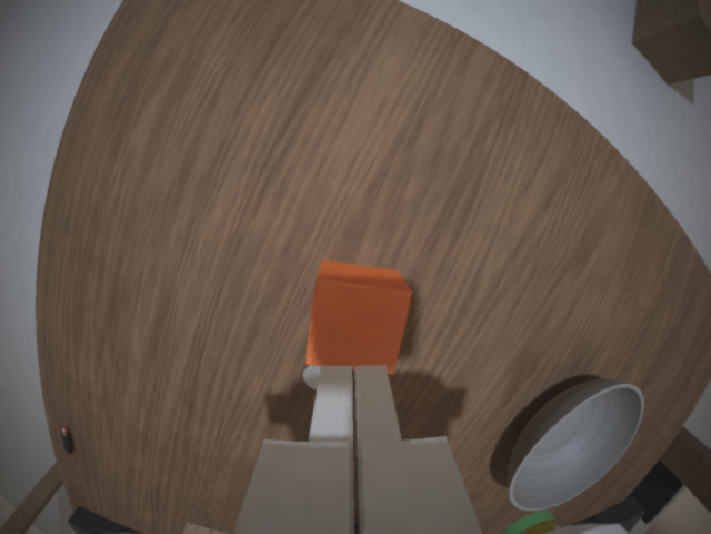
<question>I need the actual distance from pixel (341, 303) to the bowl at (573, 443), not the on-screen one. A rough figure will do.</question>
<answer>0.25 m</answer>
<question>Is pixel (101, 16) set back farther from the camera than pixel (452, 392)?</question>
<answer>yes</answer>
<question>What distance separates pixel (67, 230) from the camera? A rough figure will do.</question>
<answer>0.15 m</answer>
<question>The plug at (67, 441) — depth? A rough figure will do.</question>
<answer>0.19 m</answer>
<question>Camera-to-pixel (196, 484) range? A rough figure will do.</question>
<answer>0.20 m</answer>
